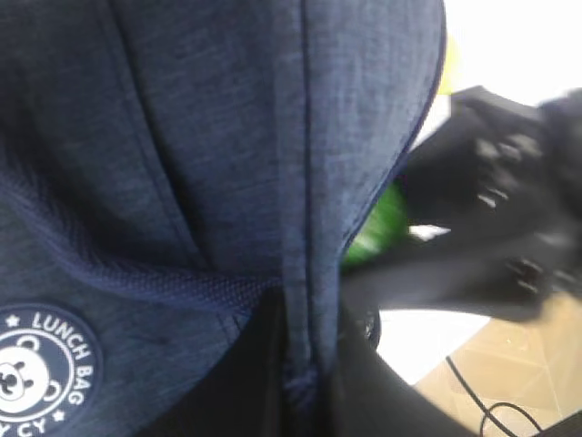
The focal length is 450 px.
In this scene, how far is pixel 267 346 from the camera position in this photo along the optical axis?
0.087m

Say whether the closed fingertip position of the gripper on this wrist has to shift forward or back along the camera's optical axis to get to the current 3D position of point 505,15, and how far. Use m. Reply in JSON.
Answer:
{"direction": "forward", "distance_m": 0.274}

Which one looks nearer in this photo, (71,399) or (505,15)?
(71,399)

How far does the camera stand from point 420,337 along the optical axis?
37.8 cm

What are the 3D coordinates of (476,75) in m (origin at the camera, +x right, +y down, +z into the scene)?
(0.159, -0.110, 0.384)

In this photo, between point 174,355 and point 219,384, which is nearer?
point 219,384

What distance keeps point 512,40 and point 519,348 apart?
1.191m

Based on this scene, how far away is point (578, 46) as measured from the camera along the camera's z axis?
45.0 cm

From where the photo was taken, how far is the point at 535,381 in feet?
4.509

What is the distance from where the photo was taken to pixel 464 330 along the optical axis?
403mm

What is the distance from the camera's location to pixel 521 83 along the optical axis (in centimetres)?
41.2

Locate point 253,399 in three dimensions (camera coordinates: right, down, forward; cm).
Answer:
(-0.6, 3.1, 7.1)

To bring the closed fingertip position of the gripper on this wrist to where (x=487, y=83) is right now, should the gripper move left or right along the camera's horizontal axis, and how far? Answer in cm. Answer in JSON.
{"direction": "right", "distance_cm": 16.8}

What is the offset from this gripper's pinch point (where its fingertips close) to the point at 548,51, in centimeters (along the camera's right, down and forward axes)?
(24.2, -17.6, 30.7)

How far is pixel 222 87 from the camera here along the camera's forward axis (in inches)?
5.03

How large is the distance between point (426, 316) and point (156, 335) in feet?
0.961

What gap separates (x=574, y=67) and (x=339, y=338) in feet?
1.570

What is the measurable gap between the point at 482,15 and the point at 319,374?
38.8 centimetres

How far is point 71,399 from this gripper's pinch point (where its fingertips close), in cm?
7.2

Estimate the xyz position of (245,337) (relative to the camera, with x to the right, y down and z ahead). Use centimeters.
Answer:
(-0.9, 2.7, 9.2)

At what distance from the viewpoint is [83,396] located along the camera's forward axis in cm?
13.3

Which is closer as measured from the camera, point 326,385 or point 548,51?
point 326,385

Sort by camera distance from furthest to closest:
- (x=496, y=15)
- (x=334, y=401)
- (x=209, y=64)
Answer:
(x=496, y=15) > (x=209, y=64) > (x=334, y=401)

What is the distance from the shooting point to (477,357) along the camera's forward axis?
1253mm

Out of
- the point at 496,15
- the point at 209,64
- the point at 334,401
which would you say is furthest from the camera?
the point at 496,15

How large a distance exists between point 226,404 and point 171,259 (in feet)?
0.240
